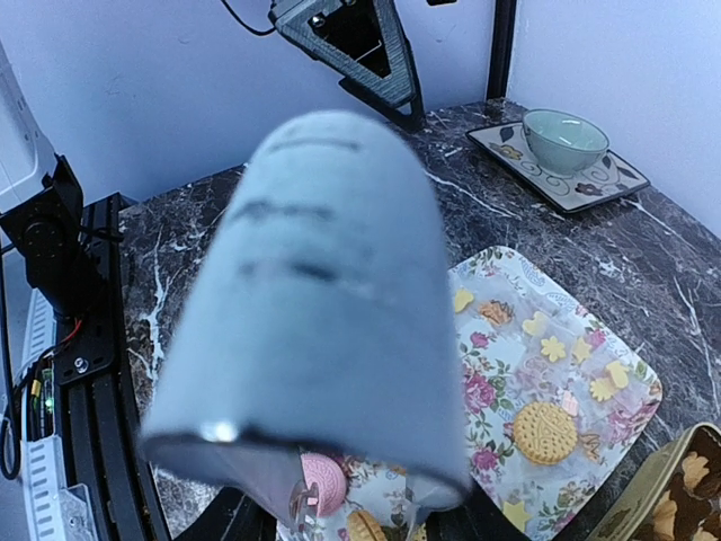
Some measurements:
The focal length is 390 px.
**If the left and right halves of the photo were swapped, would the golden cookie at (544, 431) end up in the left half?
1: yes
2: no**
1

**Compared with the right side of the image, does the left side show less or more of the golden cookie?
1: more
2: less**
2

